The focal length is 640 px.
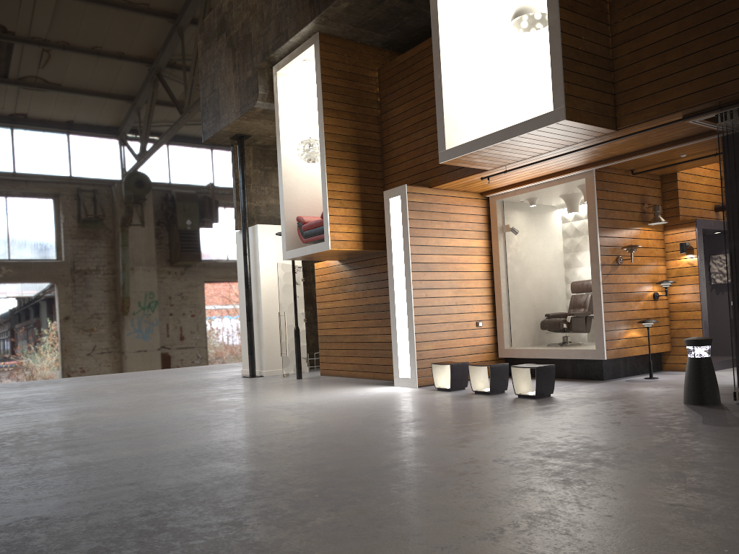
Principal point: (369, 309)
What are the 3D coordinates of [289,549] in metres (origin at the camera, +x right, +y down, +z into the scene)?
(-0.38, 1.13, 3.01)

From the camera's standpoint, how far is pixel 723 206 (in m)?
6.60

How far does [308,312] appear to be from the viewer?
14.9m

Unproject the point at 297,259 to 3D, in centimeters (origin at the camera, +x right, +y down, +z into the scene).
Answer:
(-129, -89, 1149)

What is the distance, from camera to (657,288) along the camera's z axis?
9831 millimetres

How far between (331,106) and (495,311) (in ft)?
14.1

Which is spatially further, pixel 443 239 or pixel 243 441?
pixel 443 239

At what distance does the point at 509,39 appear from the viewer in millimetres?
9088

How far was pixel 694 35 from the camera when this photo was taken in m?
6.55

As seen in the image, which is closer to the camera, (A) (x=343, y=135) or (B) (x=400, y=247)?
(B) (x=400, y=247)

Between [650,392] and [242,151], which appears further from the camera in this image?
[242,151]

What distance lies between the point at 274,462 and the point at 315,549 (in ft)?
6.64

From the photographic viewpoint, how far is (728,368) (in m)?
9.89

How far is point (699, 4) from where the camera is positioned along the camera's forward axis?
6.50 metres

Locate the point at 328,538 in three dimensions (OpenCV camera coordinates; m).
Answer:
(-0.20, 1.12, 3.13)

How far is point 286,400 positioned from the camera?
8920mm

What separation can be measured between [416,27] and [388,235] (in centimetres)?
344

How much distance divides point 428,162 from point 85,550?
8.00m

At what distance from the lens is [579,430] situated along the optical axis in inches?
219

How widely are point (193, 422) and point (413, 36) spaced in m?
7.27

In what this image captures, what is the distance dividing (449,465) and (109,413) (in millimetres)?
5726

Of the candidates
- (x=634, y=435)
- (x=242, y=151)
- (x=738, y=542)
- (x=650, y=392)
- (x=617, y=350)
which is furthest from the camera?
(x=242, y=151)

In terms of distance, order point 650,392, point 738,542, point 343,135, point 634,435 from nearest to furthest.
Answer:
1. point 738,542
2. point 634,435
3. point 650,392
4. point 343,135
